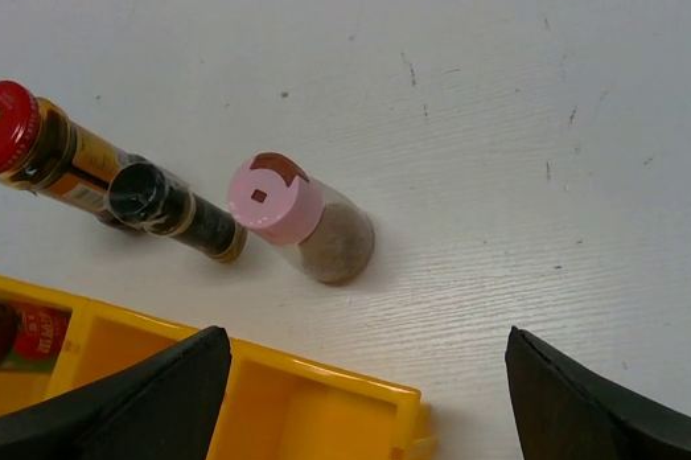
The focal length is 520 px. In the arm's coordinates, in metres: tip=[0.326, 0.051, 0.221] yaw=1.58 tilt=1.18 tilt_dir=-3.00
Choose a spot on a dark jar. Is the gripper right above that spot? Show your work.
Dark jar: at (23, 142)
Where the gripper would land: (474, 389)
Error right in the picture ~ -0.261 m
Error up in the picture ~ 0.148 m
Picture right, in the arm's axes = (cos(yaw), sin(yaw)) = (cos(1.58), sin(1.58)) = (-0.009, 1.000)
Picture up, in the arm's axes = (-sin(yaw), cos(yaw)) = (-1.000, -0.009)
Move = error right * picture right + error up * picture up = -0.261 * (-0.009, 1.000) + 0.148 * (-1.000, -0.009) = (-0.146, -0.262) m
New position = tip + move = (0.326, 0.051) + (-0.146, -0.262) = (0.180, -0.211) m
Distance to move = sqrt((-0.146)**2 + (-0.262)**2) = 0.300 m
Lined up (within 0.02 m)? 0.300 >= 0.02, so no
